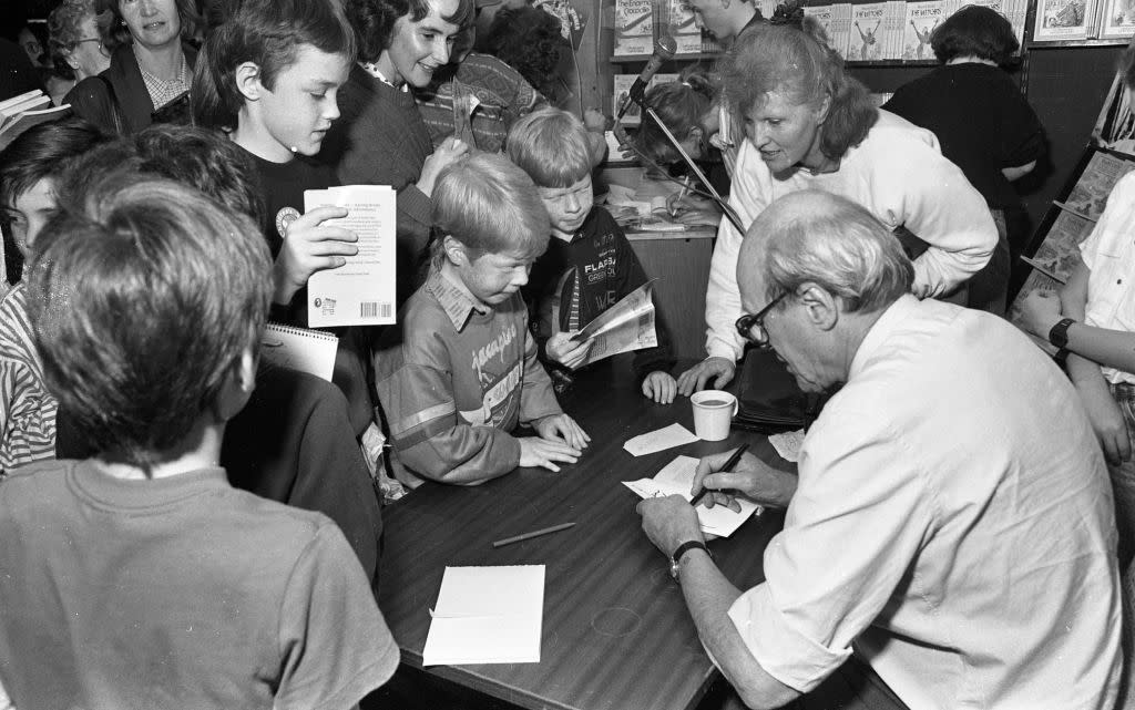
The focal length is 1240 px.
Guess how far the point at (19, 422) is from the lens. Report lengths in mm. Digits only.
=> 2025
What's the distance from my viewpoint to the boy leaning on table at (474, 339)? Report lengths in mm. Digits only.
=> 2277
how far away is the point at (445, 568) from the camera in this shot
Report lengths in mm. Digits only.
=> 1890
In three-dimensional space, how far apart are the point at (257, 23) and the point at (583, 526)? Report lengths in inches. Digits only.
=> 39.4
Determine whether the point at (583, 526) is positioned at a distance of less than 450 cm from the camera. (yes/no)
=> Yes.
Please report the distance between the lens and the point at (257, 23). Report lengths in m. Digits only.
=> 2.086
